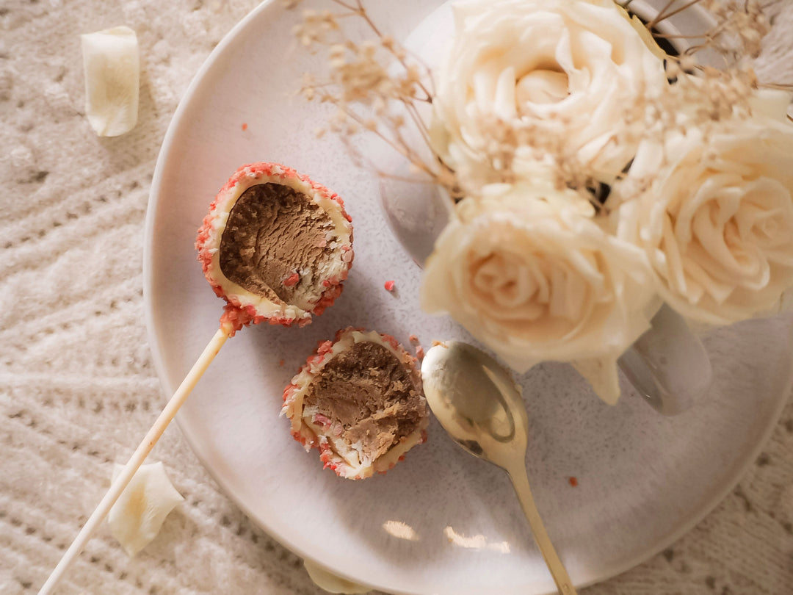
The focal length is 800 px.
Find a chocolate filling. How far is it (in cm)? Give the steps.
Location: (275, 244)
Opposite edges: (266, 184), (286, 303)
Size in the image = sqrt((286 - 266)^2 + (303 - 184)^2) = 121 px
True size: about 3.3 cm
Depth = focal length * true size / size in the image = 800 * 3.3 / 121 = 21.8 cm
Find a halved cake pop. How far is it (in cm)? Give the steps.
Location: (275, 247)
Opposite edges: (275, 164), (275, 323)
Size in the image = 323 - 164 = 159 px
True size: about 4.4 cm
Depth = focal length * true size / size in the image = 800 * 4.4 / 159 = 22.1 cm
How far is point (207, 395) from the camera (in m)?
0.24
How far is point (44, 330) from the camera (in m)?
0.26
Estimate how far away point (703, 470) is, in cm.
23.4
